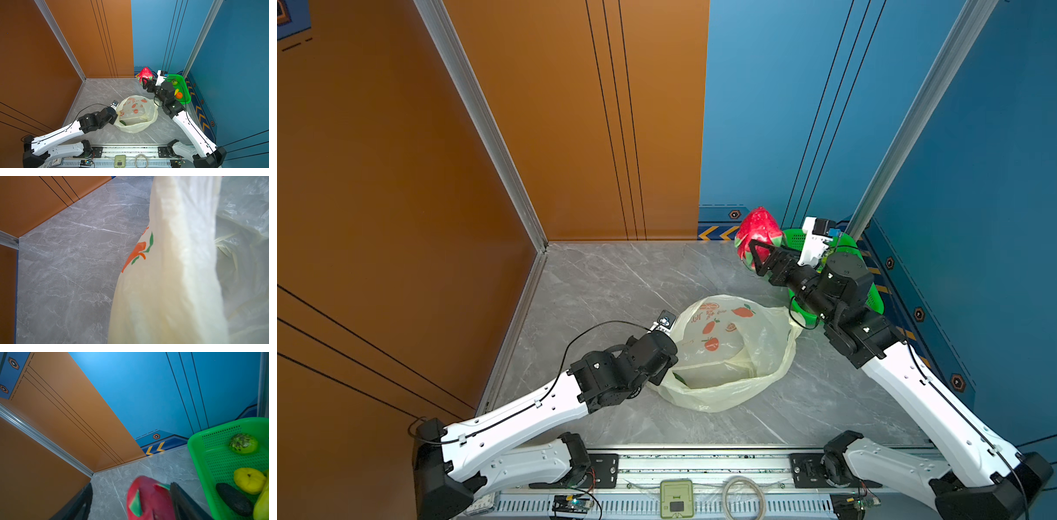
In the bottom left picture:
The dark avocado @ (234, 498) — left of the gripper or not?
No.

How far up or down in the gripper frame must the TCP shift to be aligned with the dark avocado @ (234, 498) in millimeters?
Down: 192 millimeters.

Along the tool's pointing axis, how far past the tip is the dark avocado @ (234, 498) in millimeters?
97 millimeters.

